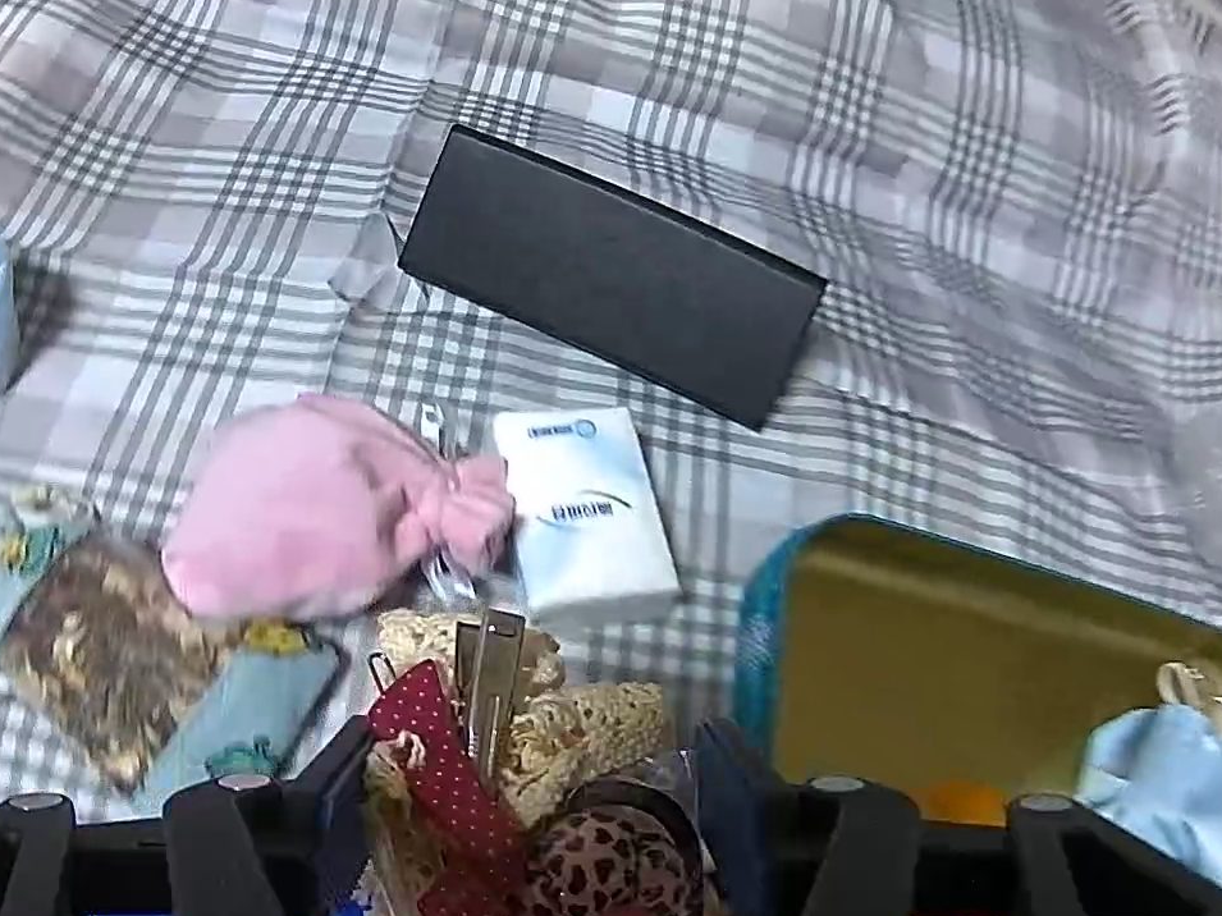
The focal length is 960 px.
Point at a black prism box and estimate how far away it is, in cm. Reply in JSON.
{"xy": [614, 274], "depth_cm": 37.0}
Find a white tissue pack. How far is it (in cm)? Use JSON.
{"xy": [593, 545], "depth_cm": 31.1}
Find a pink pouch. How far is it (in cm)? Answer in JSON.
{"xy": [316, 499], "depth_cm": 27.6}
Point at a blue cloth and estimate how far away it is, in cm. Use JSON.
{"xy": [1162, 777], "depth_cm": 30.2}
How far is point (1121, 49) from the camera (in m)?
0.542
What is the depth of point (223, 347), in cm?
36.5
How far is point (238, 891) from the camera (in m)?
0.078
